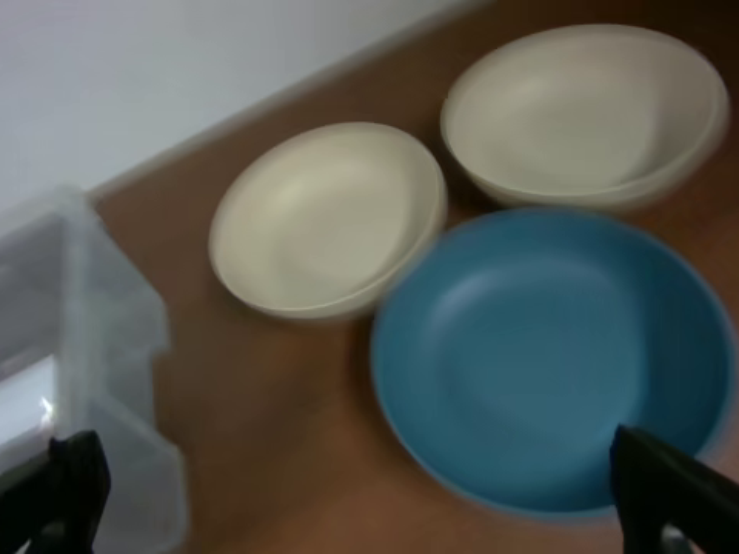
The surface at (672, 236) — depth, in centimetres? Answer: 37.0 centimetres
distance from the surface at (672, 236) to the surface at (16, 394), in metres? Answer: 0.576 metres
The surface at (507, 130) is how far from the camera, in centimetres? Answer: 47.7 centimetres
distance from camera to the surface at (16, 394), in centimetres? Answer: 45.3 centimetres
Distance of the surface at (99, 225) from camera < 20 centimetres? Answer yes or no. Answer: no
